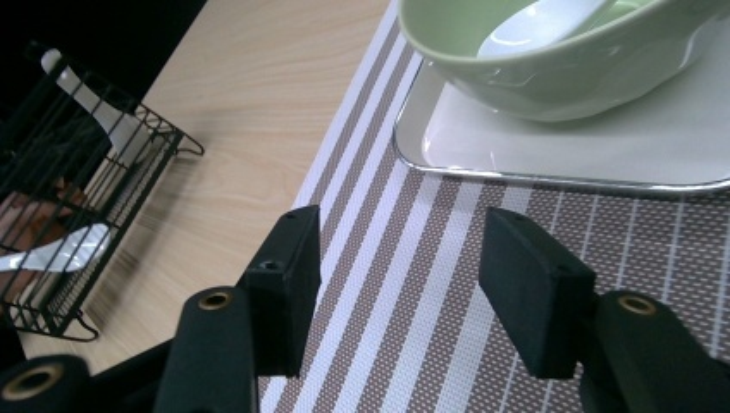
i need the depth for the spot at 596,265
[A] 80 millimetres
[B] 229 millimetres
[C] 136 millimetres
[D] 387 millimetres
[C] 136 millimetres

Estimate the distance between the camera and the spot at 152,102.
[A] 217 millimetres
[B] 355 millimetres
[C] 579 millimetres
[D] 133 millimetres
[C] 579 millimetres

Along the viewing direction, how far away is the spot at 653,252?
[A] 76 millimetres
[B] 127 millimetres
[B] 127 millimetres

In the actual world, the spot at 653,252 is how far from the spot at 507,363?
[A] 64 millimetres
[B] 32 millimetres
[C] 254 millimetres
[D] 127 millimetres
[A] 64 millimetres

Tell me how far into the scene the spot at 474,186 sits, measured from the camera.
[A] 181 millimetres
[B] 271 millimetres
[A] 181 millimetres

From where this photo was taken, how far away is the spot at 507,363?
[A] 264 millimetres
[B] 72 millimetres
[C] 138 millimetres
[D] 505 millimetres
[C] 138 millimetres

the depth at the spot at 517,267?
[A] 41 millimetres
[B] 58 millimetres
[C] 82 millimetres
[C] 82 millimetres

